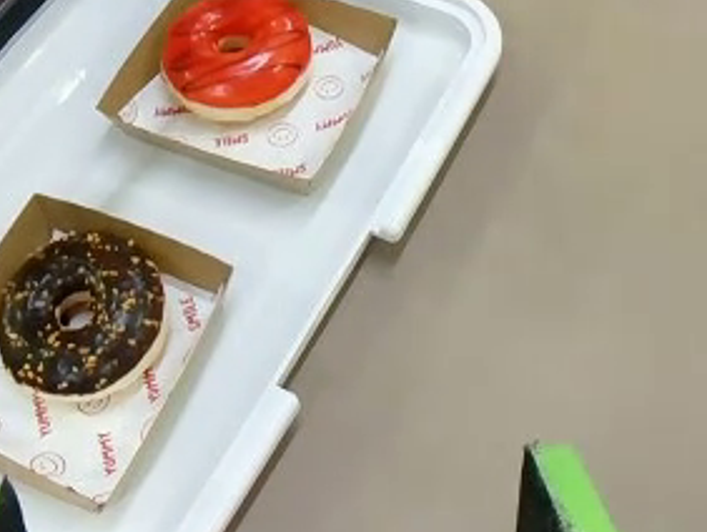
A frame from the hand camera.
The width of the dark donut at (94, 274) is 4 inches.
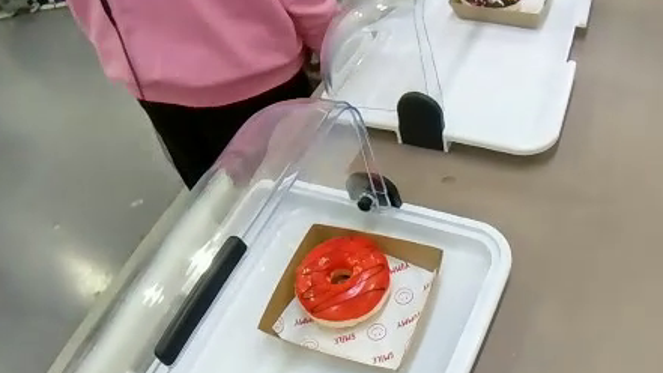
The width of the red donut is 3 inches.
